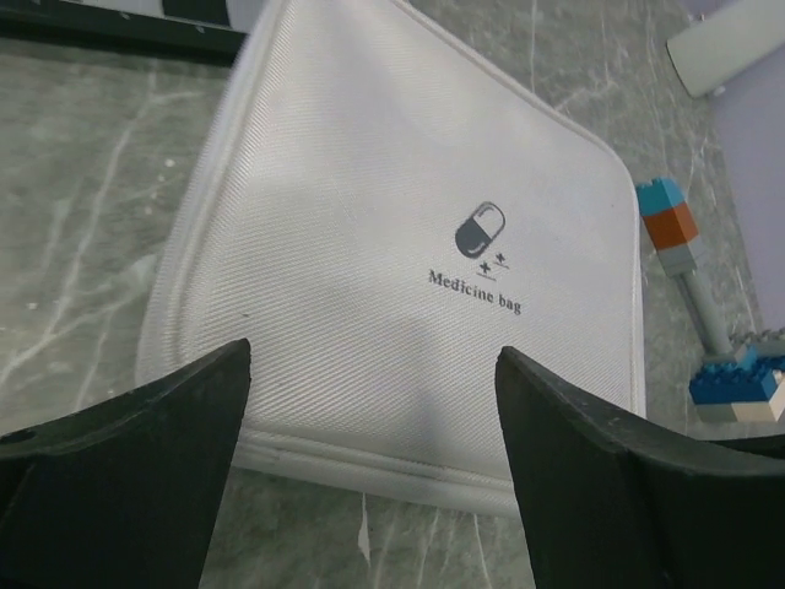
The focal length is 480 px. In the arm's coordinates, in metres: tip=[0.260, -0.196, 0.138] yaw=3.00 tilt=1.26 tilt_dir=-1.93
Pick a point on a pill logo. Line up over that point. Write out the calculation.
Pill logo: at (483, 226)
Going straight down, the gripper lands at: (324, 368)
Offset right in the image ≈ 0.079 m
Offset up in the image ≈ 0.077 m
Image right, in the arm's axes = (cos(yaw), sin(yaw)) = (cos(3.00), sin(3.00)) = (-0.990, 0.141)
Image up, in the arm's axes = (-sin(yaw), cos(yaw)) = (-0.141, -0.990)
Move = offset right × image right + offset up × image up = 0.079 × (-0.990, 0.141) + 0.077 × (-0.141, -0.990) = (-0.089, -0.065) m
Goal = tip + move = (0.260, -0.196) + (-0.089, -0.065) = (0.171, -0.261) m
Length of the move = √((-0.089)² + (-0.065)²) = 0.110 m
Already lined up (within 0.02 m)? 0.110 ≥ 0.02, so no
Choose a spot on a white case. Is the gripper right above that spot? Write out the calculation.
White case: at (374, 165)
Going straight down, the gripper lands at: (324, 368)
Offset right in the image ≈ 0.017 m
Offset up in the image ≈ 0.089 m
Image right, in the arm's axes = (cos(yaw), sin(yaw)) = (cos(3.00), sin(3.00)) = (-0.990, 0.141)
Image up, in the arm's axes = (-sin(yaw), cos(yaw)) = (-0.141, -0.990)
Move = offset right × image right + offset up × image up = 0.017 × (-0.990, 0.141) + 0.089 × (-0.141, -0.990) = (-0.029, -0.086) m
Goal = tip + move = (0.260, -0.196) + (-0.029, -0.086) = (0.231, -0.282) m
Length of the move = √((-0.029)² + (-0.086)²) = 0.091 m
Lined up (within 0.02 m)? 0.091 ≥ 0.02, so no
